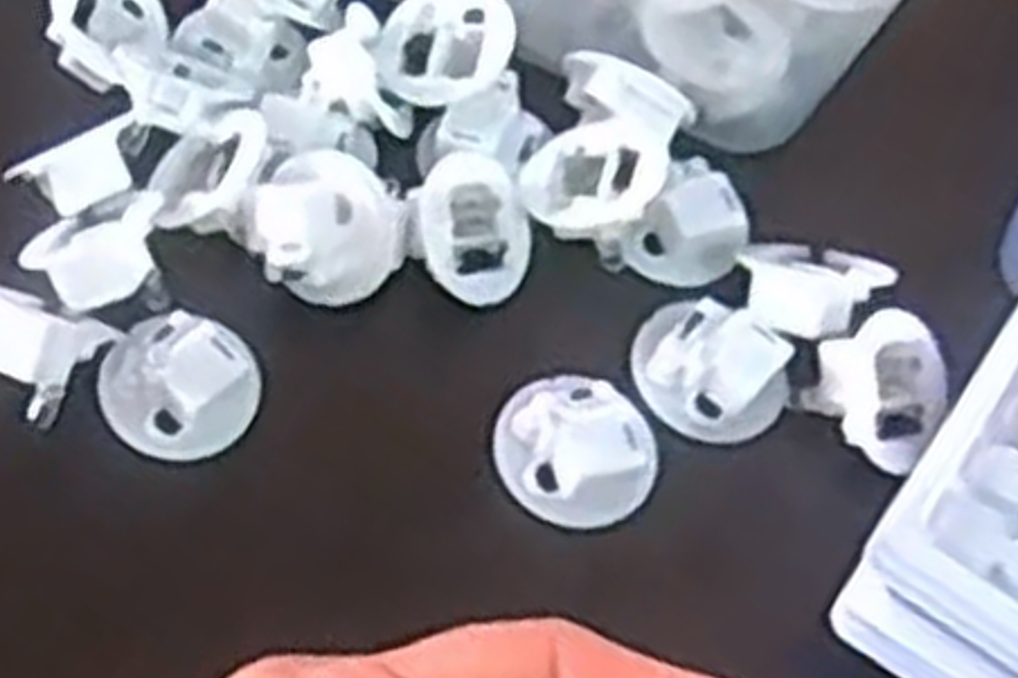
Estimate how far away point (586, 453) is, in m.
0.338
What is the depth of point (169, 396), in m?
0.341
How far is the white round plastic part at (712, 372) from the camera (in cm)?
36.1
